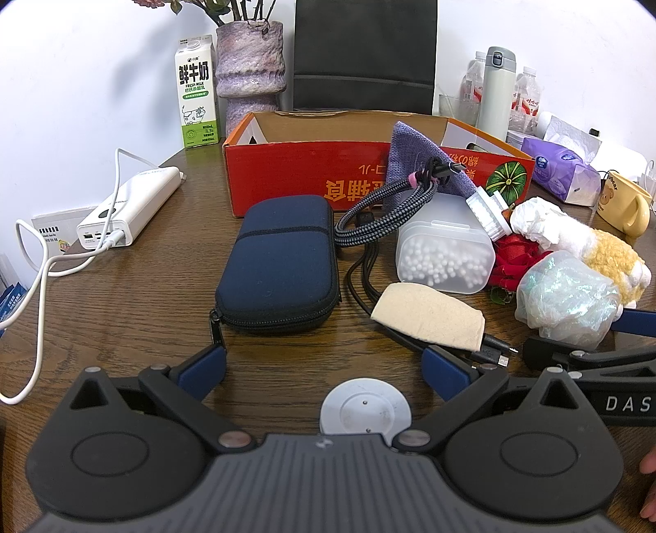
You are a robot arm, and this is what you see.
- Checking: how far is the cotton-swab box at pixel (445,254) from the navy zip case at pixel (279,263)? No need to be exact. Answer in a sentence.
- Between the cotton-swab box at pixel (445,254) and the navy zip case at pixel (279,263), the distance is 4 in.
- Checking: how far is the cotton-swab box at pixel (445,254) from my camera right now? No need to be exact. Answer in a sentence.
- The cotton-swab box at pixel (445,254) sits 7 in from the camera.
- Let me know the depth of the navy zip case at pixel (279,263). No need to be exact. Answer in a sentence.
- Along the camera's viewing axis, the navy zip case at pixel (279,263) is 7 in out.
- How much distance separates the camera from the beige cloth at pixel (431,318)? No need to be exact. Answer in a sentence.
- The depth at the beige cloth at pixel (431,318) is 6 in.
